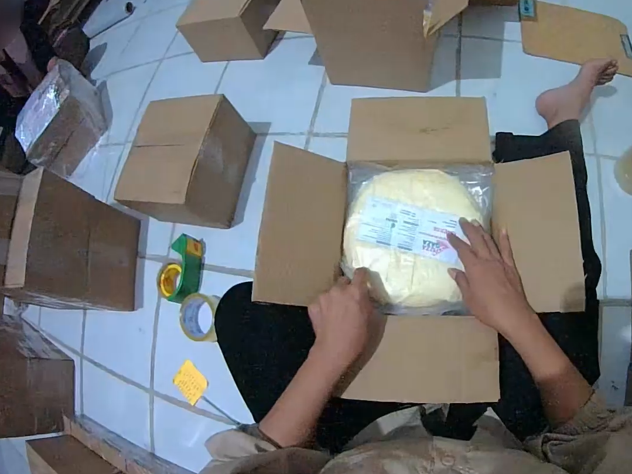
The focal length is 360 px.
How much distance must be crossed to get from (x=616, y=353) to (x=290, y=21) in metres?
0.911

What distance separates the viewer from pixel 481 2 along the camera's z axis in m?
0.731

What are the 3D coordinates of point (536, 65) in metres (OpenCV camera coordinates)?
(0.490, -0.412, 0.659)

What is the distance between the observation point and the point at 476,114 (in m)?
0.494

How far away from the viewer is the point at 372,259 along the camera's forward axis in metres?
0.495

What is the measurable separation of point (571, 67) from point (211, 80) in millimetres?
921

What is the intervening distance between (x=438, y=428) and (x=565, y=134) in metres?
0.581

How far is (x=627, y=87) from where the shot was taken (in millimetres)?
568

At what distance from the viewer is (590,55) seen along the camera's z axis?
1.975ft

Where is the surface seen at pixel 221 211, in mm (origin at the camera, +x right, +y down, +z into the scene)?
(-199, -50, 736)

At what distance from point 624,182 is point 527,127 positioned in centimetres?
23.5

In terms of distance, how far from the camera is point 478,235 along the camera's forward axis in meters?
0.438

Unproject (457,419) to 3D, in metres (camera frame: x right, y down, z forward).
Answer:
(0.169, 0.239, 0.398)

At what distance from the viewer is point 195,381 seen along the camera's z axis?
0.684 metres

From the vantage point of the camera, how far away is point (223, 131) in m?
0.689

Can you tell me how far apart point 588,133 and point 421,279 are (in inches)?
20.59

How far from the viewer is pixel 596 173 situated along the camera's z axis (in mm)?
559

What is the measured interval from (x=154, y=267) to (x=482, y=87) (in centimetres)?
84.4

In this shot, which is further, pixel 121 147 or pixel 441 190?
pixel 121 147

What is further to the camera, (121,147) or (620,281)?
(121,147)
